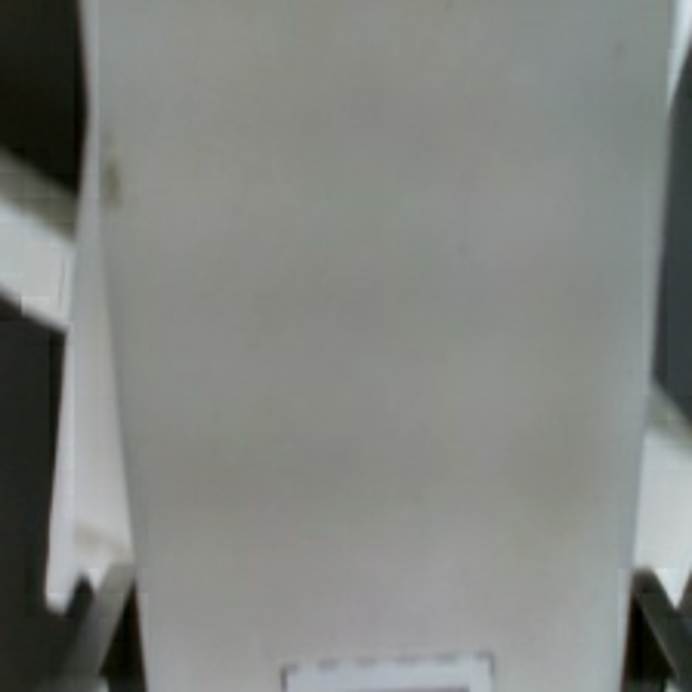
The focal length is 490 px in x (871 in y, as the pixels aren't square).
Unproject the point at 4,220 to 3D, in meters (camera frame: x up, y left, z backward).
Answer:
(0.028, 0.142, -0.200)

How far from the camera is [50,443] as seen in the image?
0.242m

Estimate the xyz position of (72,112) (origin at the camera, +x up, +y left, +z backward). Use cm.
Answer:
(5.6, 12.2, -21.5)

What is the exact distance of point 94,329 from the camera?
21.3cm

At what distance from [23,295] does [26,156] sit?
0.038m

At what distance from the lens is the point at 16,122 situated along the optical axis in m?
0.216

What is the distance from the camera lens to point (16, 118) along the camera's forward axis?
0.708ft

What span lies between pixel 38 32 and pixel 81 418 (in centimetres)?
9.5

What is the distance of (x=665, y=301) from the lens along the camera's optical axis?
224 mm

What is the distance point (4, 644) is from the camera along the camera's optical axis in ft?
0.870

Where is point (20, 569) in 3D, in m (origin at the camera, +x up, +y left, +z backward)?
(-0.068, 0.174, -0.256)

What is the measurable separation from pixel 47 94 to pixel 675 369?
0.955 feet

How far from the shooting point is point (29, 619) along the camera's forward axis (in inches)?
10.31

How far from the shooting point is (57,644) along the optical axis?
0.867ft

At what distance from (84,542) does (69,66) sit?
122mm

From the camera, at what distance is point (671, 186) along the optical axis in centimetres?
21.4
